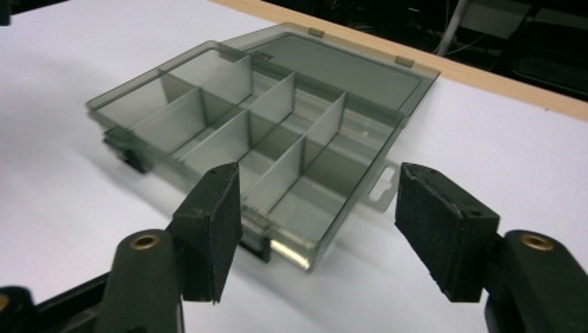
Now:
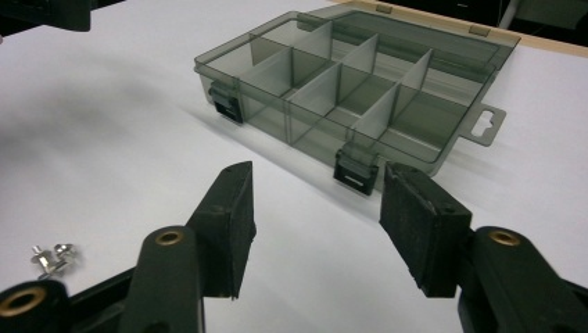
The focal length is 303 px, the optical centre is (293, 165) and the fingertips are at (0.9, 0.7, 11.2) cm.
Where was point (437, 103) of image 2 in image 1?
[344, 157]
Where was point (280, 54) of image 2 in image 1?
[188, 96]
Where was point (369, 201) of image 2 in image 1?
[268, 268]
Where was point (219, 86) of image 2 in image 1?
[113, 136]
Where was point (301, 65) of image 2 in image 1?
[212, 107]
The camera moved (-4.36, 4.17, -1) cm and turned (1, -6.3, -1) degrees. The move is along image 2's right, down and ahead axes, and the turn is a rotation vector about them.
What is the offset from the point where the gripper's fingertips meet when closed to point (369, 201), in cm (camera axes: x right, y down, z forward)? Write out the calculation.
Same point in image 1: (268, 268)
Lens distortion: small
Without the rotation = (268, 268) rotated by (-1, 6.3, 1) degrees = (299, 273)
Shift in y = 273 − 201 = 72 px
Pixels from centre = 273 − 165 = 108 px
Depth = (focal length × move down − pixels from centre × move ahead) / shift = (303 × 4.17 − 108 × (-1)) / 72 = (1263.51 − (-108)) / 72 = 1371.51 / 72 = 19.0 cm
Right of the camera = (x − centre x) × depth / focal length = (369 − 293) × 19.0 / 303 = 4.8 cm
Down from the camera = (y − centre y) × depth / focal length = (201 − 165) × 19.0 / 303 = 2.3 cm
Offset = (right, down, depth) − fingertips = (4.8, 2.3, 19.0) − (0.9, 0.7, 11.2) = (3.9, 1.6, 7.8) cm
Between the fingers? no
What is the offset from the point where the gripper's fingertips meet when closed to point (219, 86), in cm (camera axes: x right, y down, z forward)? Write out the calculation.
Same point in image 1: (113, 136)
Lens distortion: small
Without the rotation = (113, 136) rotated by (-1, 6.3, 1) degrees = (156, 140)
Shift in x = 156 − 219 = -63 px
Pixels from centre = 156 − 293 = -137 px
Depth = (focal length × move right − pixels from centre × move ahead) / shift = (303 × (-4.36) − (-137) × (-1)) / (-63) = (-1321.08 − 137) / (-63) = -1458.08 / (-63) = 23.1 cm
Right of the camera = (x − centre x) × depth / focal length = (219 − 293) × 23.1 / 303 = -5.6 cm
Down from the camera = (y − centre y) × depth / focal length = (86 − 165) × 23.1 / 303 = -6.0 cm
Offset = (right, down, depth) − fingertips = (-5.6, -6.0, 23.1) − (0.9, 0.7, 11.2) = (-6.5, -6.7, 11.9) cm
Between the fingers? no
